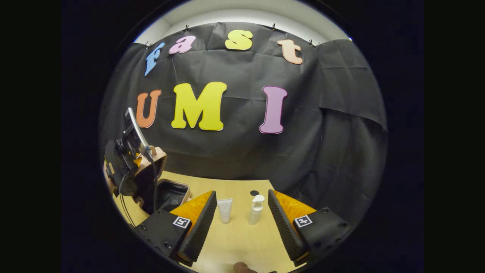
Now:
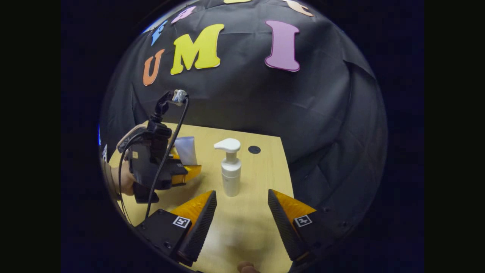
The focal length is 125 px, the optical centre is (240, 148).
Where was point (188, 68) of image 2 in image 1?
[191, 126]
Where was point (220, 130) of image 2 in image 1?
[221, 181]
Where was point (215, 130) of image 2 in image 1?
[217, 181]
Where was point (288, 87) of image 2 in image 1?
[274, 142]
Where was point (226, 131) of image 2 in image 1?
[226, 181]
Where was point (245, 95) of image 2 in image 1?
[242, 152]
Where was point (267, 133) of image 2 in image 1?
[258, 178]
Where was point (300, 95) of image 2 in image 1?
[282, 147]
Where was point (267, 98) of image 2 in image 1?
[258, 153]
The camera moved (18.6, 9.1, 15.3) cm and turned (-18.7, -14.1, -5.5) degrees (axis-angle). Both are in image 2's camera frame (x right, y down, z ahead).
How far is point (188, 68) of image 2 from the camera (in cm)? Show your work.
In image 1: (191, 126)
Lens distortion: too large to triangulate
Depth by eye: about 51.7 cm
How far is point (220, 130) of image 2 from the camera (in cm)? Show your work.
In image 1: (221, 181)
Lens distortion: too large to triangulate
Depth by eye: about 69.9 cm
